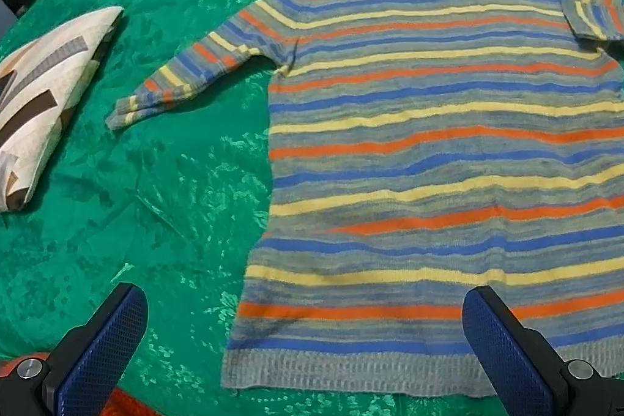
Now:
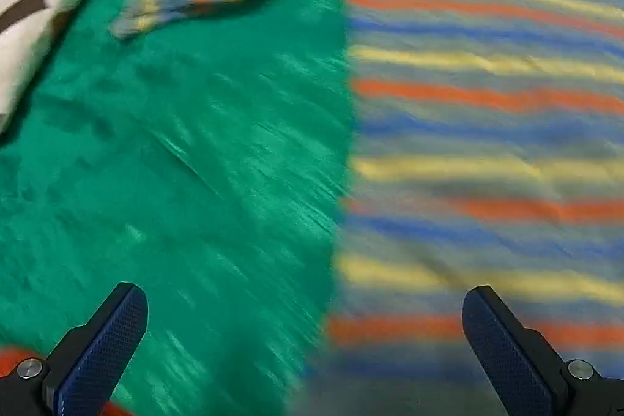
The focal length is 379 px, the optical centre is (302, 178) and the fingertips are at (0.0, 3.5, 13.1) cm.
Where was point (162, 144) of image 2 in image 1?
[146, 206]
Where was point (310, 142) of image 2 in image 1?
[242, 197]
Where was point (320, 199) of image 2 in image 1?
[248, 234]
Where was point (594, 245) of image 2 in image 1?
[455, 246]
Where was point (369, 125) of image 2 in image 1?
[280, 181]
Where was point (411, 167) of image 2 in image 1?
[306, 206]
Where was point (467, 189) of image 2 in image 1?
[347, 216]
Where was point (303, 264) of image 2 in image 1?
[235, 278]
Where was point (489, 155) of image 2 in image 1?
[364, 190]
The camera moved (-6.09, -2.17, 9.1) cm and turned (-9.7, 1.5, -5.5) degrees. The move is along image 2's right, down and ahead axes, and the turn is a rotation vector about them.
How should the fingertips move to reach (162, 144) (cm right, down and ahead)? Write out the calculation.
Same point in image 1: (146, 206)
Lens distortion: too large to triangulate
Depth ≈ 22.6 cm
Right of the camera ≈ -8.8 cm
Down from the camera ≈ -2.1 cm
Offset = (right, down, depth) - fingertips = (-8.8, -2.1, 22.6) - (0.0, 3.5, 13.1) = (-8.8, -5.6, 9.5) cm
Between the fingers? no
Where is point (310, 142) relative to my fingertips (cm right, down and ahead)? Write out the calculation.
Same point in image 1: (242, 197)
Lens distortion: small
Corrected for the turn = (242, 197) rotated by (9.7, -1.5, 5.5) degrees = (233, 126)
Shift in x = 233 - 310 = -77 px
Pixels from centre = 233 - 302 = -69 px
Depth = (focal length × move right - pixels from centre × move ahead) / shift = (379 × (-6.09) - (-69) × 9.1) / (-77) = (-2308.11 - (-627.9)) / (-77) = -1680.21 / (-77) = 21.8 cm
Right of the camera = (x - centre x) × depth / focal length = (310 - 302) × 21.8 / 379 = 0.5 cm
Down from the camera = (y - centre y) × depth / focal length = (142 - 178) × 21.8 / 379 = -2.1 cm
Offset = (right, down, depth) - fingertips = (0.5, -2.1, 21.8) - (0.0, 3.5, 13.1) = (0.5, -5.6, 8.7) cm
Between the fingers? no
